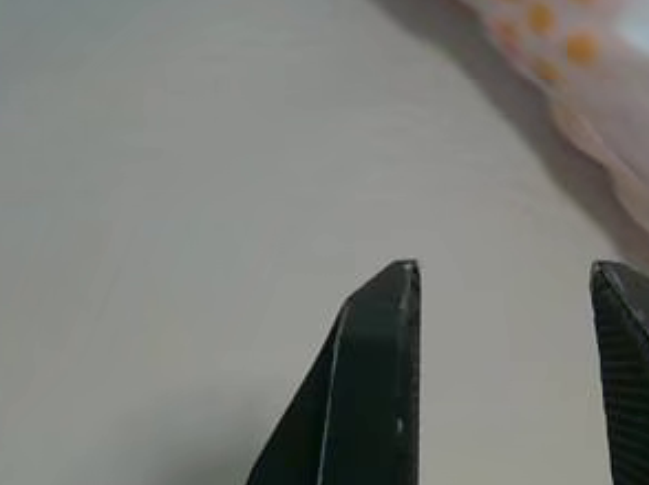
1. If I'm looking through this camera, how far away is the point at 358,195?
roughly 17.4 in
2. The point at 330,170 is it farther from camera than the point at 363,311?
yep
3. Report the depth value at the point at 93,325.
roughly 16.8 in
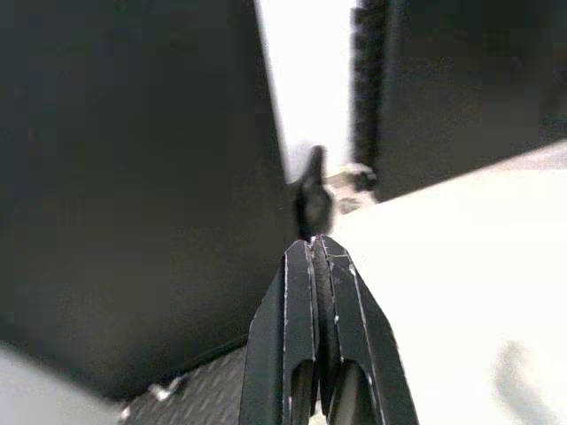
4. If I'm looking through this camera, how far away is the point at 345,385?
roughly 2.7 in
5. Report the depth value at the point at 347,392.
roughly 2.7 in
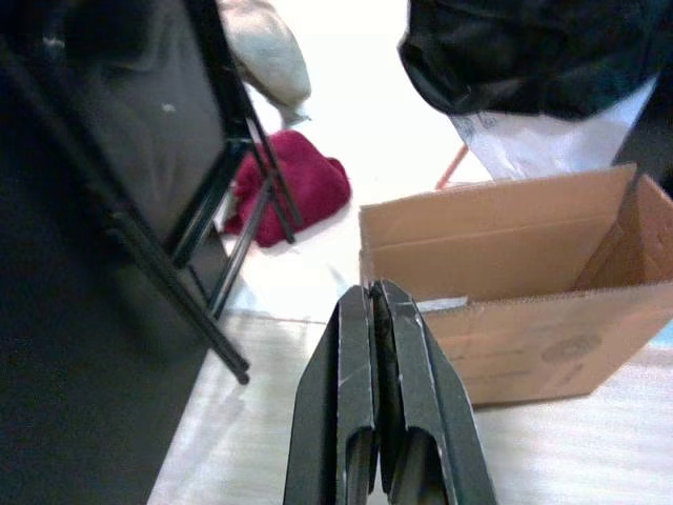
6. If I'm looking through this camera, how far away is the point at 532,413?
roughly 30.8 in
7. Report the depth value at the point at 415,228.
roughly 25.1 in
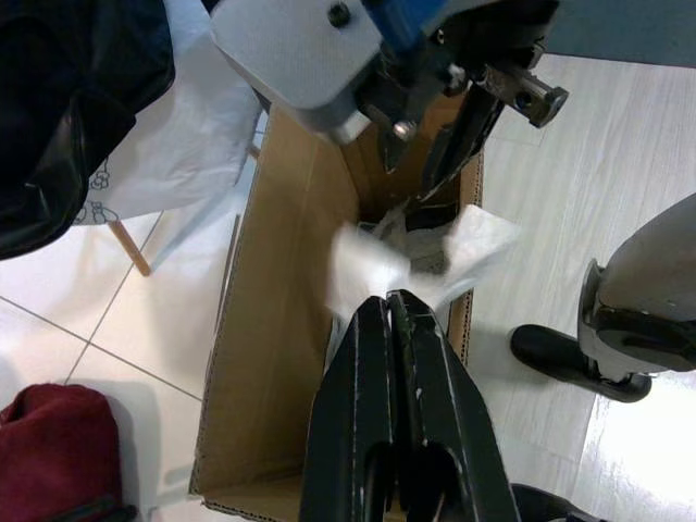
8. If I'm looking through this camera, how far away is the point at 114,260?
roughly 35.9 in
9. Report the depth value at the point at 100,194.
roughly 22.3 in
